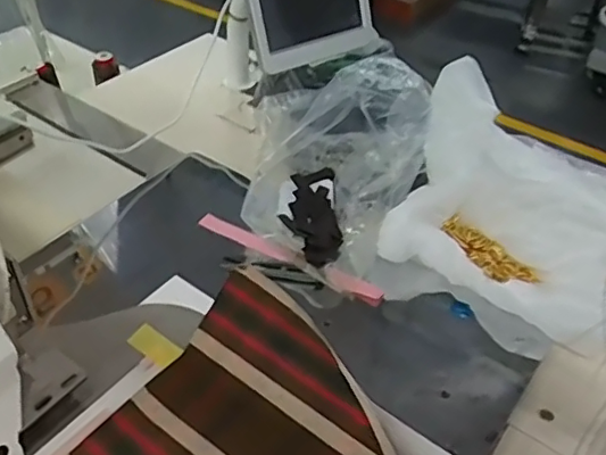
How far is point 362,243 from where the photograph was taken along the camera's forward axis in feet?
2.060

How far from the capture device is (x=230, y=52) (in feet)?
2.948

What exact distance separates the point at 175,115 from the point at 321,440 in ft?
1.642

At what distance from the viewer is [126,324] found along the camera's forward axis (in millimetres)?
561

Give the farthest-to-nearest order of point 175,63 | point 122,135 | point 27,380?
point 175,63, point 122,135, point 27,380

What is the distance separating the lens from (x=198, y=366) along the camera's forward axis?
536 millimetres

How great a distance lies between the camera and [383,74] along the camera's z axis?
2.102 ft

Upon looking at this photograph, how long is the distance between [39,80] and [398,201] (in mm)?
561

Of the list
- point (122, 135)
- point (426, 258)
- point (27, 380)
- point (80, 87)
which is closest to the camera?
point (27, 380)

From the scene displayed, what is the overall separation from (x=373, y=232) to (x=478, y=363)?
0.159 metres

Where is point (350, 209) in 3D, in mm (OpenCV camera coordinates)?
(47, -17, 626)

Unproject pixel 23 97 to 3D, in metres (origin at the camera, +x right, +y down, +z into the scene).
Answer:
(-0.396, -0.184, 0.892)

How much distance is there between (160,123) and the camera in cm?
85.3

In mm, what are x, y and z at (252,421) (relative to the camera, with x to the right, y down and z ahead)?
(-40, 156, 511)

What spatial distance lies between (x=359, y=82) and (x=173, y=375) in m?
0.341

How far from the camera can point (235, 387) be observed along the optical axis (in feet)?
1.710

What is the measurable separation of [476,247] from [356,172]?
152 millimetres

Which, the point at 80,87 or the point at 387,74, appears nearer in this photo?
the point at 387,74

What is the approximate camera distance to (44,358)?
517 mm

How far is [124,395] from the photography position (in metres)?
0.509

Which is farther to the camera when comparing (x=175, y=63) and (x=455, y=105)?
(x=175, y=63)

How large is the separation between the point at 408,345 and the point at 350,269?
93 millimetres

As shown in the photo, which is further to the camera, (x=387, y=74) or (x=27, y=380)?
(x=387, y=74)
